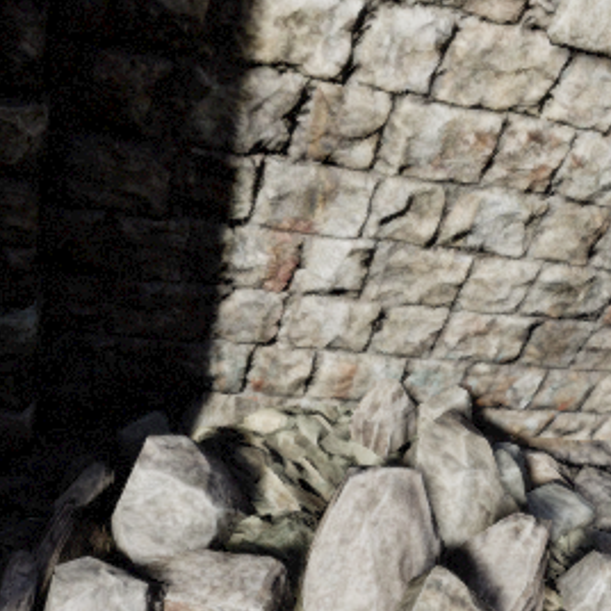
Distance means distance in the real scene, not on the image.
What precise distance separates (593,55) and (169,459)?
2732 millimetres

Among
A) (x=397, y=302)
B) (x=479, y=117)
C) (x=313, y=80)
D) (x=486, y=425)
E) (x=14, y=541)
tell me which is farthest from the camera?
(x=486, y=425)

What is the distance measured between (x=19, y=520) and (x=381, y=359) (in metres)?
2.20

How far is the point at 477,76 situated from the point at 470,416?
87.4 inches

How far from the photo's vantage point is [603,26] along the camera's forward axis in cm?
313

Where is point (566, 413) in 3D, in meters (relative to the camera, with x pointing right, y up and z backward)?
(1.80, -0.72, -5.25)

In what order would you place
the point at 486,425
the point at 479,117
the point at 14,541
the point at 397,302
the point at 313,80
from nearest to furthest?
the point at 313,80
the point at 479,117
the point at 14,541
the point at 397,302
the point at 486,425

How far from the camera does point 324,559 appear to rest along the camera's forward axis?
345 cm

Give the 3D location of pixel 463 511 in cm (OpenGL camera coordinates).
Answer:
(81, -104, -392)

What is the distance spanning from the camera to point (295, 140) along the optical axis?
3.34 m

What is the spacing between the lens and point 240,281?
3.88 m

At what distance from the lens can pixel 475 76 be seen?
3280 mm

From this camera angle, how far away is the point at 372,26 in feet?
9.91

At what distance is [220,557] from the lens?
11.0 ft

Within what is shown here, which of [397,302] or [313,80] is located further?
[397,302]

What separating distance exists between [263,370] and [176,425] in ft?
2.01

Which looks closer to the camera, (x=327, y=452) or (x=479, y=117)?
(x=479, y=117)

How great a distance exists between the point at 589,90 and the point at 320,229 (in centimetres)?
145

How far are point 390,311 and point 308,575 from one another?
151 cm

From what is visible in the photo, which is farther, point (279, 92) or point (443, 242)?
point (443, 242)

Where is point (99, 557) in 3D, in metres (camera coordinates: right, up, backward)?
(-1.00, -1.20, -3.61)

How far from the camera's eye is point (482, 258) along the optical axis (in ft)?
13.4

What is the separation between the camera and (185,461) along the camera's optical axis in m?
3.57
